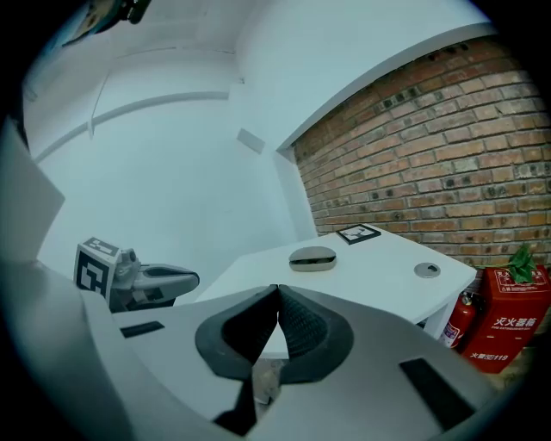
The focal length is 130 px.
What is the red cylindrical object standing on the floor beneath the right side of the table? It is a fire extinguisher.
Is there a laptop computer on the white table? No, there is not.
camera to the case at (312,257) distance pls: Approx. 39.2 cm
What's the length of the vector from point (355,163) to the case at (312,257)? Approx. 58.8 cm
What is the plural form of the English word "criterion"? The plural form of "criterion" is "criteria".
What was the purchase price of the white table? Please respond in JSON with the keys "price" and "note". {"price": null, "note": "The purchase price cannot be determined from the photo."}
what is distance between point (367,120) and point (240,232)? Approx. 101.2 cm
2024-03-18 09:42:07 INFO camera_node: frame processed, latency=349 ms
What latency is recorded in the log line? 349 ms
